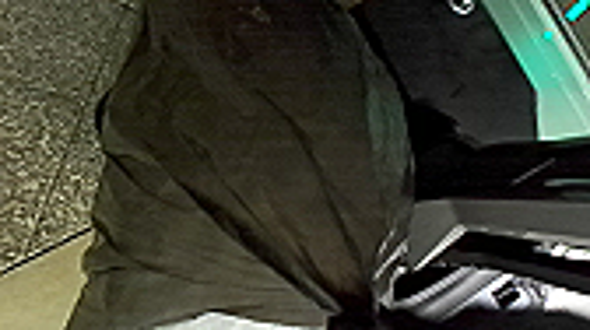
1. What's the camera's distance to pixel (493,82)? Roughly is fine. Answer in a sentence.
Its depth is about 21 inches.
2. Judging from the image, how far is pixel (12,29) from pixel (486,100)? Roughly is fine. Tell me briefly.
Best guess: 36 inches.
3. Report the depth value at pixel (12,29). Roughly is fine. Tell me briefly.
25 inches.
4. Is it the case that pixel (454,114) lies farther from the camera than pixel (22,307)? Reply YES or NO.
NO
